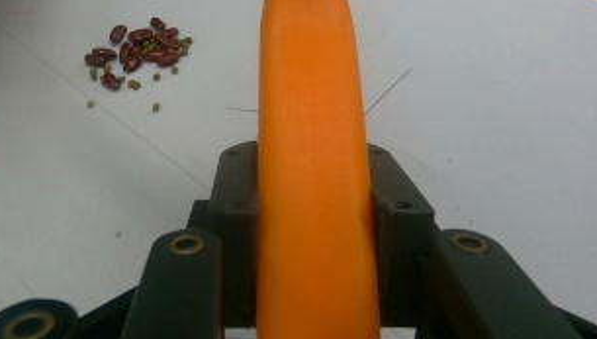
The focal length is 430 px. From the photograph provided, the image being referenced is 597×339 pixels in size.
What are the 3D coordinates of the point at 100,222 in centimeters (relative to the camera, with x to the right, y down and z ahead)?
(-10.0, 2.7, 20.7)

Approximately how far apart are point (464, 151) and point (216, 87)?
0.15m

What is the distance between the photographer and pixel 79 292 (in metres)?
0.19

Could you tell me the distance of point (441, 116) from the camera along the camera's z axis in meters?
0.26

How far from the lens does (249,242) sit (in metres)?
0.08

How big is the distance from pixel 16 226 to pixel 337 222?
192 mm

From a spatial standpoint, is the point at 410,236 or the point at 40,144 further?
the point at 40,144

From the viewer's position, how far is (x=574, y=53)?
0.29m

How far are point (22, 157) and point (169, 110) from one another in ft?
0.28

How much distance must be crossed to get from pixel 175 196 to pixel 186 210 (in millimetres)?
11

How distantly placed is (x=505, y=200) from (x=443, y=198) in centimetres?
3.2

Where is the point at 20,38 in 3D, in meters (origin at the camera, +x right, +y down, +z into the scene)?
(-0.193, -0.091, 0.275)

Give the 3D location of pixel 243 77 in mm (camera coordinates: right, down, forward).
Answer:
(-35, -58, 265)

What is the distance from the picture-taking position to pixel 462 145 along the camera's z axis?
0.25 metres

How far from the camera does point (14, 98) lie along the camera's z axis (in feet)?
0.81

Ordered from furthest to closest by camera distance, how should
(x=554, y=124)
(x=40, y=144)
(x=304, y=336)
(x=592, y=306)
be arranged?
(x=554, y=124), (x=40, y=144), (x=592, y=306), (x=304, y=336)

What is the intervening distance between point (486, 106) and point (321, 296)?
0.22m

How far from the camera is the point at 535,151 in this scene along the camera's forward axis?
246mm

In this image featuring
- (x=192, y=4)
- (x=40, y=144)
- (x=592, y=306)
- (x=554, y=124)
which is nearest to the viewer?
(x=592, y=306)

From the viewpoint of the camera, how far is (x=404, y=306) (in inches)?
3.28

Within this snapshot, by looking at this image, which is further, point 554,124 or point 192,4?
point 192,4

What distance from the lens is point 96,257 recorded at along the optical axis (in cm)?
19.7

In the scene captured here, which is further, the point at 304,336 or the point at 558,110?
the point at 558,110
